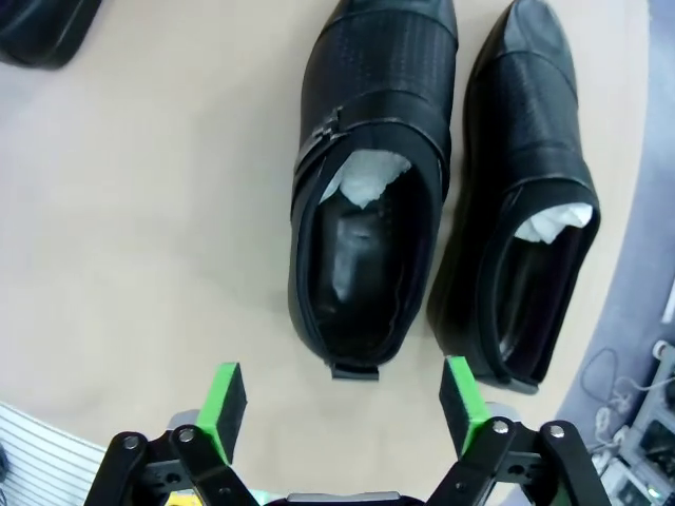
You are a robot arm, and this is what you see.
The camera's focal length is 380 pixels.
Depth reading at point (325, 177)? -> 16.7 centimetres
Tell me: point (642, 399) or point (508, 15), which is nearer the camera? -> point (508, 15)
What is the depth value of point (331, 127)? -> 17.1 centimetres
